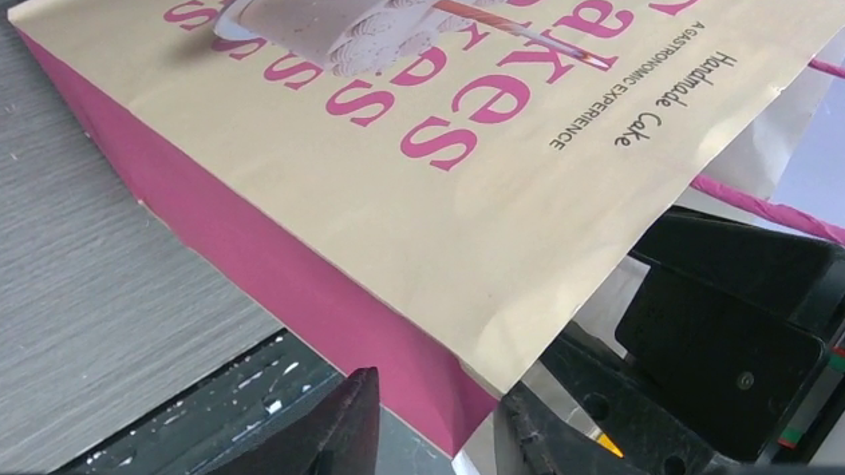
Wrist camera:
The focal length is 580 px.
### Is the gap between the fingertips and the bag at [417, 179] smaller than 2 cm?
No.

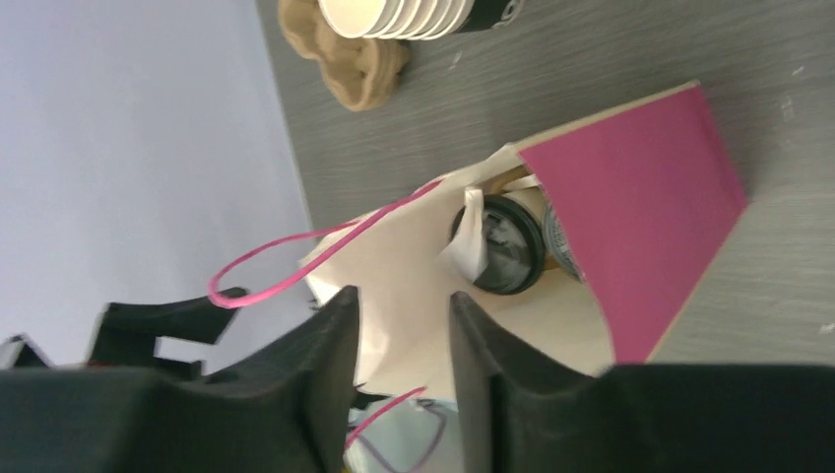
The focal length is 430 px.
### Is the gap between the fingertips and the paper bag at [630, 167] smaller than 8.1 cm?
No.

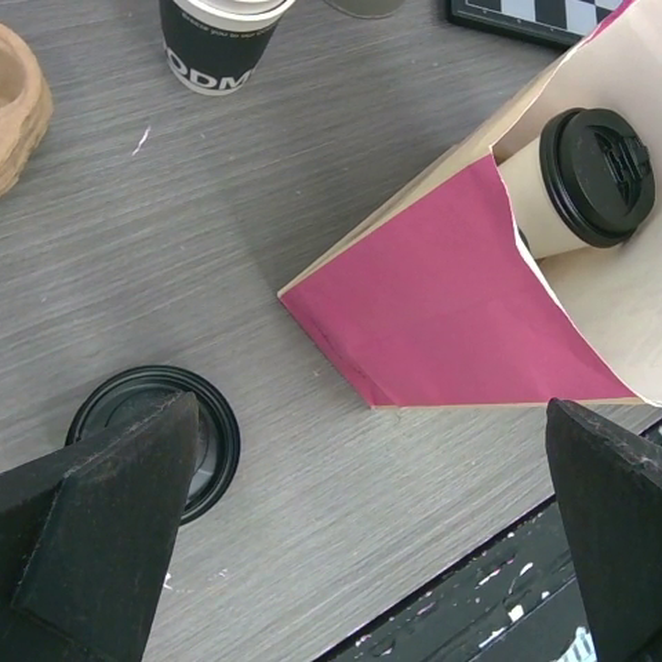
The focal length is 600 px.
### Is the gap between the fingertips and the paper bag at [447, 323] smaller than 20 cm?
Yes.

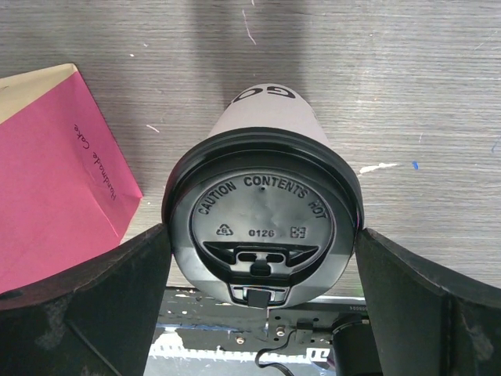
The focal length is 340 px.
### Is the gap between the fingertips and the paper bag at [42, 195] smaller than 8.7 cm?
No.

